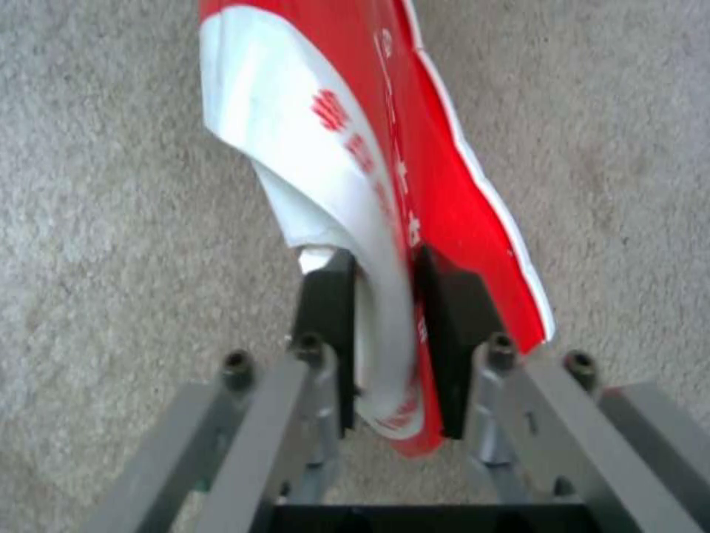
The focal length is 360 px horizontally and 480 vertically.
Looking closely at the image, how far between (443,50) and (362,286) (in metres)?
0.101

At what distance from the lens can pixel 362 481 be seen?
0.164 m

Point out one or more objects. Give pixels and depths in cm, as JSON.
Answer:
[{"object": "crushed red-white cup", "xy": [384, 184], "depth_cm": 12.1}]

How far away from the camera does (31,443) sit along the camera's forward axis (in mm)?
146

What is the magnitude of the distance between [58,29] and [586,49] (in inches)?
9.14

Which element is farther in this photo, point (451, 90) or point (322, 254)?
point (451, 90)

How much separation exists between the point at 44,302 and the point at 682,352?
0.284m

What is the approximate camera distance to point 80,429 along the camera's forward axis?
0.150 metres

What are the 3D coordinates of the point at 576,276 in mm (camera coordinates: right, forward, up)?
(102, 170, -3)

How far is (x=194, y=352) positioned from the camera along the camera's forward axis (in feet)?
0.506

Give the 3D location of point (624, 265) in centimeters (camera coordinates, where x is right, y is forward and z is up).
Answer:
(12.6, 17.1, 0.0)

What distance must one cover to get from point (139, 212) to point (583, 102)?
20.2cm

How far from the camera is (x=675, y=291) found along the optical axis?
0.564ft

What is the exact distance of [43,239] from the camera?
14.5 centimetres

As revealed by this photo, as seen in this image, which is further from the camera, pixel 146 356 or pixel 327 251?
pixel 146 356

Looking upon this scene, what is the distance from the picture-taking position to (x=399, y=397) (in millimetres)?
128

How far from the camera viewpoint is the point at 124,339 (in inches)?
5.94
